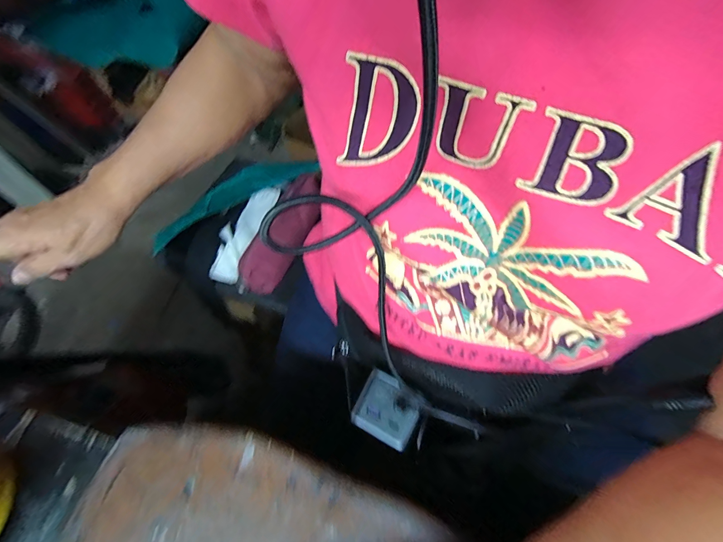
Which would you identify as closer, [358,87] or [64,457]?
[358,87]

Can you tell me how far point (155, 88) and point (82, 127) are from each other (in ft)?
1.28

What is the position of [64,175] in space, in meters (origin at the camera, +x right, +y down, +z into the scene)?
(-1.273, -0.409, 1.479)

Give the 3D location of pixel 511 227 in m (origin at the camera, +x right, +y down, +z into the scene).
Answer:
(0.077, -0.022, 0.176)

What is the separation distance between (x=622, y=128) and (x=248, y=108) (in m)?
0.33

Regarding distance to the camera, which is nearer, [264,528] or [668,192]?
[668,192]

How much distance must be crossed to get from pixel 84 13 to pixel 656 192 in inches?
54.26

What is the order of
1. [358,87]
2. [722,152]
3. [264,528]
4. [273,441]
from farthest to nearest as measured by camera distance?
1. [273,441]
2. [264,528]
3. [358,87]
4. [722,152]

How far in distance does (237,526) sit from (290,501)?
35 mm

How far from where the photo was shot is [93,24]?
0.98m

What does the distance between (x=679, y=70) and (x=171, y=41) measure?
129.5cm

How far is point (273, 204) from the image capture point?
1.951 ft

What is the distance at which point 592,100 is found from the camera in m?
0.14

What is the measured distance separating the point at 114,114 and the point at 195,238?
144.1cm

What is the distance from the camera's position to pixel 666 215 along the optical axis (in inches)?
5.83

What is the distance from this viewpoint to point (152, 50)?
1.04 meters

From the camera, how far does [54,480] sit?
10.07 inches

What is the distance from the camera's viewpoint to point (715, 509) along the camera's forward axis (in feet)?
0.52

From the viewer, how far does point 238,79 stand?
1.112 feet

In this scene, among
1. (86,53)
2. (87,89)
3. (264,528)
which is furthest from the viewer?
(87,89)

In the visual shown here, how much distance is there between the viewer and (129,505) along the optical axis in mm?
229

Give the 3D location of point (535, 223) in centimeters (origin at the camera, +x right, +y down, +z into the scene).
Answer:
(8.2, -2.2, 16.2)

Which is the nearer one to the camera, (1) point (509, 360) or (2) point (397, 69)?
(2) point (397, 69)
